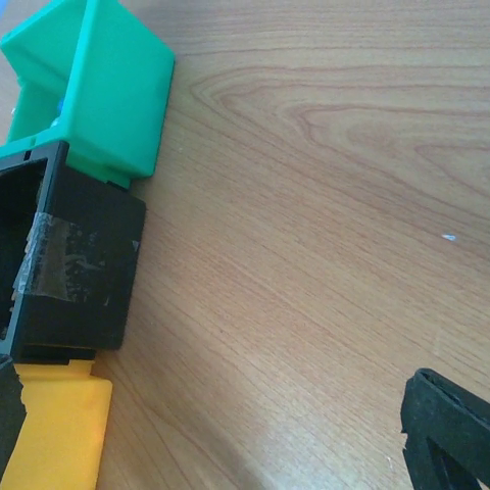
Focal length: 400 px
Operator: Where does the green bin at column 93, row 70 sit relative to the end effector, in its frame, along all three axes? Round it.
Robot: 3 in to the left, 2 in up and 7 in forward
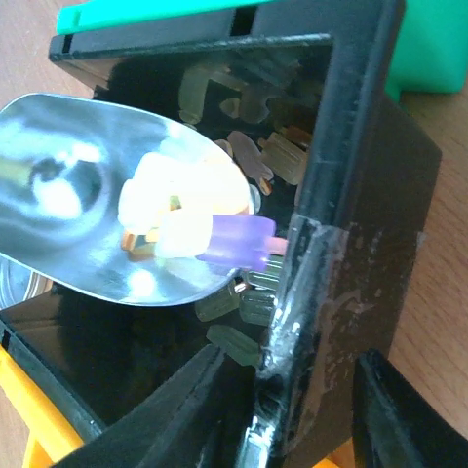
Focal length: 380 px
Operator: Where does the scoop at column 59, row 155 sit relative to the end effector, in its frame, along all three axes? Round it.
Robot: 3 in to the left, 1 in up and 3 in forward
